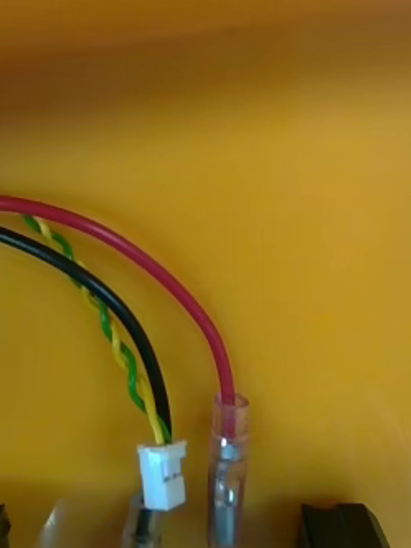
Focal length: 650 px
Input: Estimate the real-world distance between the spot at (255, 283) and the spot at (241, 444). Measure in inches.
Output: Just about 1.0 in.
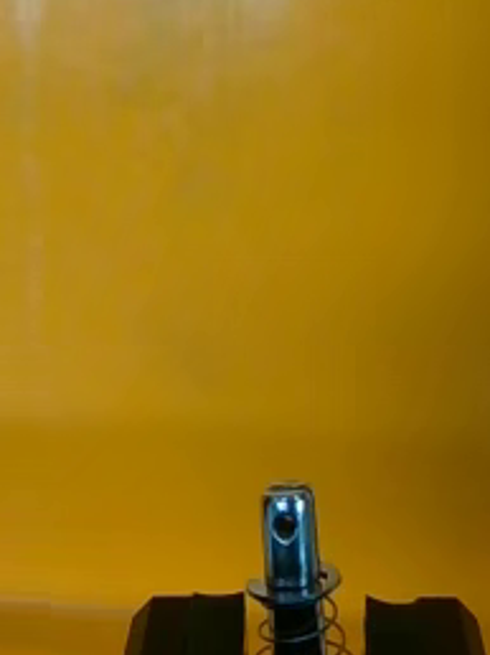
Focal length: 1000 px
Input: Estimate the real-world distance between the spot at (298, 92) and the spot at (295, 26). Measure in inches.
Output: Just about 0.6 in.
